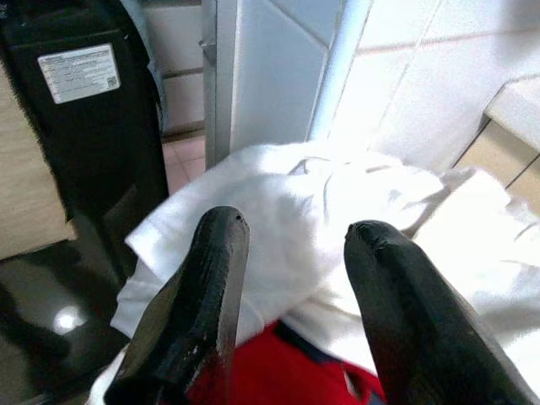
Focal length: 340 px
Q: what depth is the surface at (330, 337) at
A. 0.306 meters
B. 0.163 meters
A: B
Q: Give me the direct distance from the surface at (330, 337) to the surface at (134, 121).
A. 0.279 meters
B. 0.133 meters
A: A
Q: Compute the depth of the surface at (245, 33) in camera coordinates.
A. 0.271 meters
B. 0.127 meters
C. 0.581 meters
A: A
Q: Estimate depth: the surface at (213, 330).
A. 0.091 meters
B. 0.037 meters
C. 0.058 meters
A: C
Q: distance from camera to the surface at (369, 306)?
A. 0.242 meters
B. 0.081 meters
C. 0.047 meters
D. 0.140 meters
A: B
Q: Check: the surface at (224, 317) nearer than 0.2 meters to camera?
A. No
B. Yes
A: B
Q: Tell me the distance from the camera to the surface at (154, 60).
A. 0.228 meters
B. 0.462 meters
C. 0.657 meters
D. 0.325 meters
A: D
